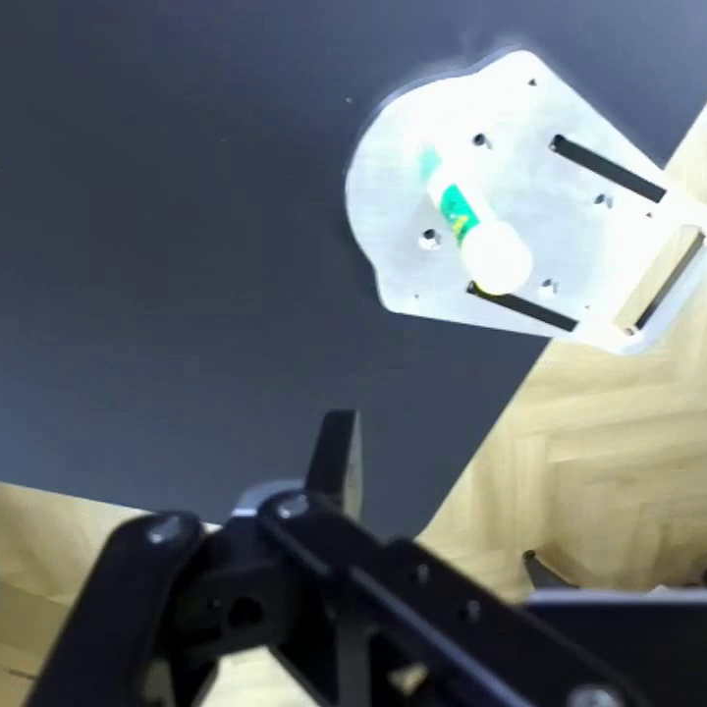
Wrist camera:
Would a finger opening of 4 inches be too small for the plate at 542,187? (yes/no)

Yes.

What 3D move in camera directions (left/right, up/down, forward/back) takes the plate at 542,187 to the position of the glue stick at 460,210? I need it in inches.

2.3 left / 1.1 down / 2.6 back

